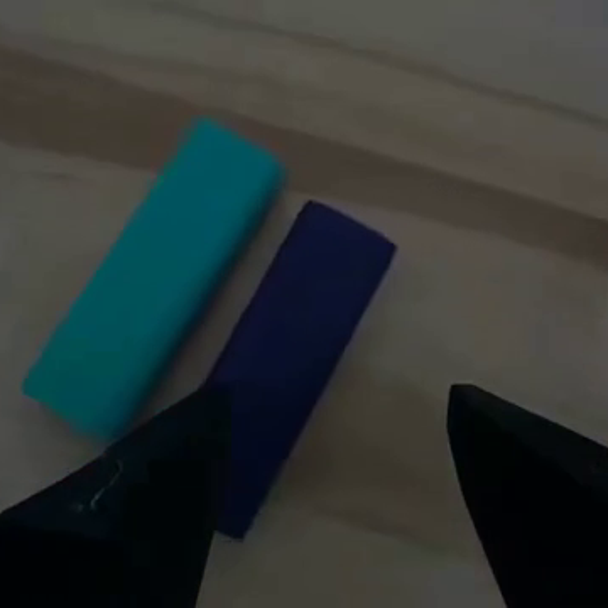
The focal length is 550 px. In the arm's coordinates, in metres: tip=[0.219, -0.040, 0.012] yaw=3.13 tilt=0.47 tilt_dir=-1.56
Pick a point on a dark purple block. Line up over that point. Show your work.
Dark purple block: pixel (293, 362)
Where the gripper would land: (334, 393)
Offset right in the picture ≈ -0.010 m
Offset up in the picture ≈ 0.007 m
Picture right, in the arm's axes = (cos(yaw), sin(yaw)) = (cos(3.13), sin(3.13)) = (-1.000, 0.012)
Picture up, in the arm's axes = (-sin(yaw), cos(yaw)) = (-0.012, -1.000)
Move = offset right × picture right + offset up × picture up = -0.010 × (-1.000, 0.012) + 0.007 × (-0.012, -1.000) = (0.010, -0.007) m
Target = tip + move = (0.219, -0.040) + (0.010, -0.007) = (0.229, -0.047) m
Distance to move = √(0.010² + (-0.007)²) = 0.012 m
Lined up before the move (within 0.02 m)? 0.012 < 0.02, so yes
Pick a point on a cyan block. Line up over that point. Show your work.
Cyan block: pixel (156, 277)
Where the gripper would land: (334, 393)
Offset right in the picture ≈ -0.040 m
Offset up in the picture ≈ 0.026 m
Picture right, in the arm's axes = (cos(yaw), sin(yaw)) = (cos(3.13), sin(3.13)) = (-1.000, 0.012)
Picture up, in the arm's axes = (-sin(yaw), cos(yaw)) = (-0.012, -1.000)
Move = offset right × picture right + offset up × picture up = -0.040 × (-1.000, 0.012) + 0.026 × (-0.012, -1.000) = (0.040, -0.026) m
Target = tip + move = (0.219, -0.040) + (0.040, -0.026) = (0.259, -0.066) m
Distance to move = √(0.040² + (-0.026)²) = 0.048 m
Lined up before the move (within 0.02 m)? 0.048 ≥ 0.02, so no
